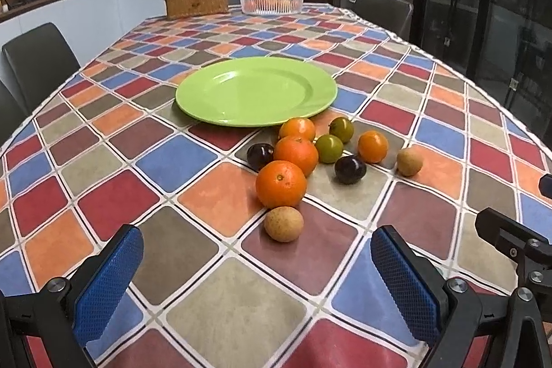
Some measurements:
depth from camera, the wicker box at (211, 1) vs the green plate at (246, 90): farther
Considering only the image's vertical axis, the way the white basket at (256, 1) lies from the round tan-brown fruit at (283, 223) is up.
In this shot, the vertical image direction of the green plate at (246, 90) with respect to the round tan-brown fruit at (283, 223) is up.
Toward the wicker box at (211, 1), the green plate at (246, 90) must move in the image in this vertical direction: up.
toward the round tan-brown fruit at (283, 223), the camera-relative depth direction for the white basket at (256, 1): closer
